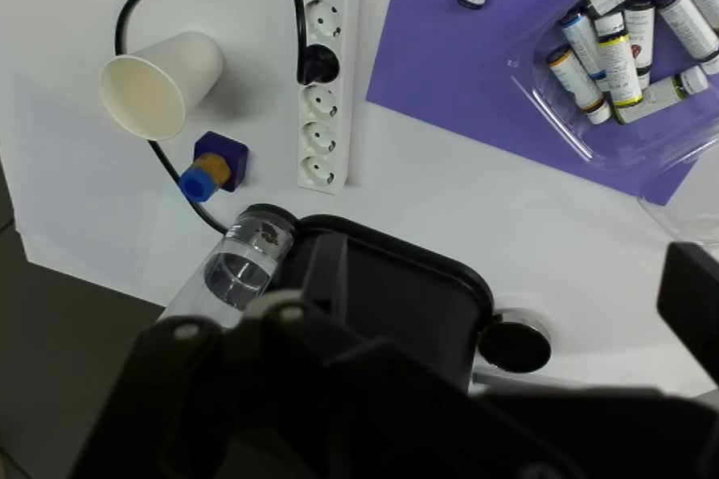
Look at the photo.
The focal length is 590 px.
Question: Which way should the white cup slide to get farther from the centre of the photo, right or left?
Answer: left

Question: For the quickest grab of the white cup, should the gripper parked at the left or right edge of the picture be used?
Answer: left

